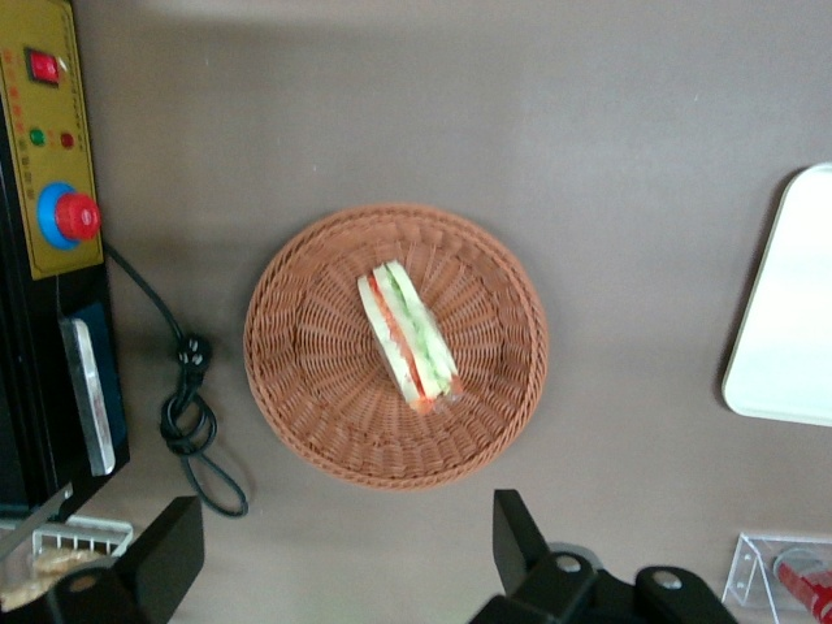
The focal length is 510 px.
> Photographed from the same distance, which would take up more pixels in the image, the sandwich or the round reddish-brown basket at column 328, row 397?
The round reddish-brown basket.
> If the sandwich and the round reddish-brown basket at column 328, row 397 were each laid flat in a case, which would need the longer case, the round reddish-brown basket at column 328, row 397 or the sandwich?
The round reddish-brown basket.
